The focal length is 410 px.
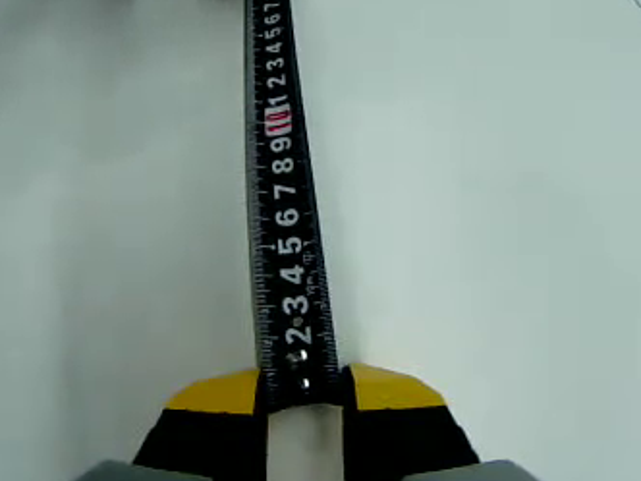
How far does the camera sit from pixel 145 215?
0.499ft

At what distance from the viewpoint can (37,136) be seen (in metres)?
0.163

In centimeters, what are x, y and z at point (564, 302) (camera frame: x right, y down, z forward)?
(9.7, 2.8, 14.2)

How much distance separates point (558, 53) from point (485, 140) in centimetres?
8.4

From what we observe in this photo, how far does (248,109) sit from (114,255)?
80mm

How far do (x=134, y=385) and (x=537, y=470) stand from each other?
154mm

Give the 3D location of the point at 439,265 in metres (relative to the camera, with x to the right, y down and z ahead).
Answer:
(0.044, 0.010, 0.147)

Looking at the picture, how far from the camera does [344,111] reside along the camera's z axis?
0.165 meters

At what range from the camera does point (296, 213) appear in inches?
5.30

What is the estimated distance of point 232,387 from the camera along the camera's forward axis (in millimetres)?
98

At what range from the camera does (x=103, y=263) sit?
0.146 meters

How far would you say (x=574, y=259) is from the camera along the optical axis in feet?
0.481

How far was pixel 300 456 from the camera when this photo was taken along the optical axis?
127mm

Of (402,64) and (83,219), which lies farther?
(402,64)

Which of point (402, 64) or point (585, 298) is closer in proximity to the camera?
point (585, 298)

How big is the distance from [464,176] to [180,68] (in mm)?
138

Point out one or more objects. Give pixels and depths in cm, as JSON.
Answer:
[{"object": "blade", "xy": [284, 165], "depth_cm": 14.2}]

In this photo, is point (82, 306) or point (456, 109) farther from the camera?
point (456, 109)
